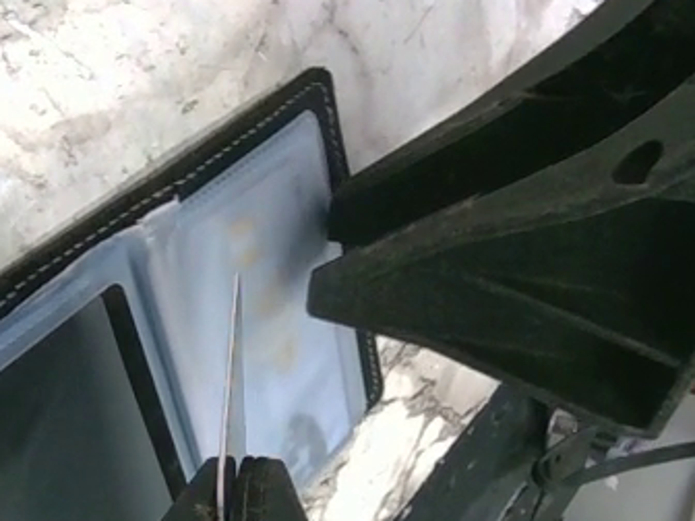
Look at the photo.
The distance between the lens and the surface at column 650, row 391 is 19 centimetres.
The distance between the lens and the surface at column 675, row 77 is 19 centimetres.
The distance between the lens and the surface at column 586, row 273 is 18 centimetres.
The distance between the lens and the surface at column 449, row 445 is 34 centimetres.
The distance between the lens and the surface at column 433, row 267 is 19 centimetres.
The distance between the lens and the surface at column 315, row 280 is 20 centimetres.
